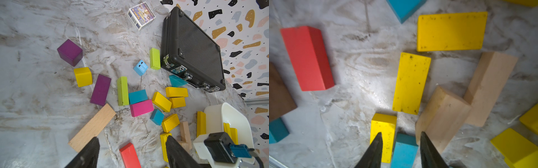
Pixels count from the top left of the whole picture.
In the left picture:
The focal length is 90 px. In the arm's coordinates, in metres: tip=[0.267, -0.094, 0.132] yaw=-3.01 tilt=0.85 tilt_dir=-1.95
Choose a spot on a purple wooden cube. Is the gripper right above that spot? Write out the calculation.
Purple wooden cube: at (70, 52)
Where the gripper would land: (104, 126)
Error right in the image ~ -0.076 m
Error up in the image ~ 0.126 m
Image right, in the arm's axes = (cos(yaw), sin(yaw)) = (cos(-3.01), sin(-3.01)) = (-0.991, -0.131)
Image up, in the arm's axes = (-sin(yaw), cos(yaw)) = (0.131, -0.991)
Move = error right * image right + error up * image up = -0.076 * (-0.991, -0.131) + 0.126 * (0.131, -0.991) = (0.092, -0.115) m
New position = tip + move = (0.267, -0.094) + (0.092, -0.115) = (0.359, -0.209) m
Length of the move = sqrt(0.092**2 + (-0.115)**2) = 0.147 m
Lined up (within 0.02 m)? 0.147 >= 0.02, so no
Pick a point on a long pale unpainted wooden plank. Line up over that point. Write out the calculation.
Long pale unpainted wooden plank: at (93, 128)
Where the gripper would land: (104, 126)
Error right in the image ~ -0.024 m
Error up in the image ~ 0.000 m
Image right, in the arm's axes = (cos(yaw), sin(yaw)) = (cos(-3.01), sin(-3.01)) = (-0.991, -0.131)
Image up, in the arm's axes = (-sin(yaw), cos(yaw)) = (0.131, -0.991)
Move = error right * image right + error up * image up = -0.024 * (-0.991, -0.131) + 0.000 * (0.131, -0.991) = (0.024, 0.003) m
New position = tip + move = (0.267, -0.094) + (0.024, 0.003) = (0.291, -0.091) m
Length of the move = sqrt(0.024**2 + 0.003**2) = 0.024 m
Already lined up (within 0.02 m)? 0.024 >= 0.02, so no
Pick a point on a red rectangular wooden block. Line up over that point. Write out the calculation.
Red rectangular wooden block: at (129, 155)
Where the gripper would land: (104, 126)
Error right in the image ~ 0.051 m
Error up in the image ~ -0.055 m
Image right, in the arm's axes = (cos(yaw), sin(yaw)) = (cos(-3.01), sin(-3.01)) = (-0.991, -0.131)
Image up, in the arm's axes = (-sin(yaw), cos(yaw)) = (0.131, -0.991)
Move = error right * image right + error up * image up = 0.051 * (-0.991, -0.131) + (-0.055) * (0.131, -0.991) = (-0.058, 0.048) m
New position = tip + move = (0.267, -0.094) + (-0.058, 0.048) = (0.209, -0.046) m
Length of the move = sqrt((-0.058)**2 + 0.048**2) = 0.075 m
Already lined up (within 0.02 m)? 0.075 >= 0.02, so no
